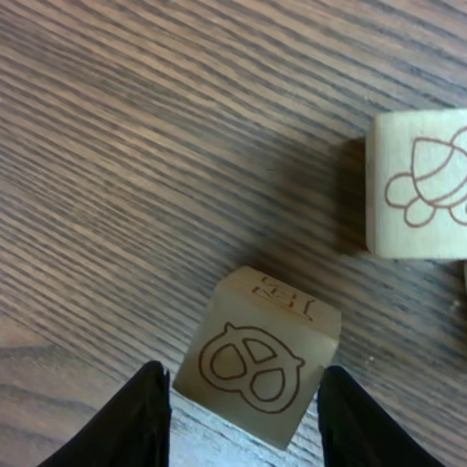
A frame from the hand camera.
With a barrier placed midway between the bee cube located at (449, 155) and the pretzel cube located at (257, 357), which side of it in the image, left or right, would the arm reach to grab the bee cube located at (449, 155)?
(A) left
(B) right
(B)
If I poke the right side of the bee cube located at (449, 155), as seen in the image, does it move closer to the pretzel cube located at (257, 357)?
(A) yes
(B) no
(A)
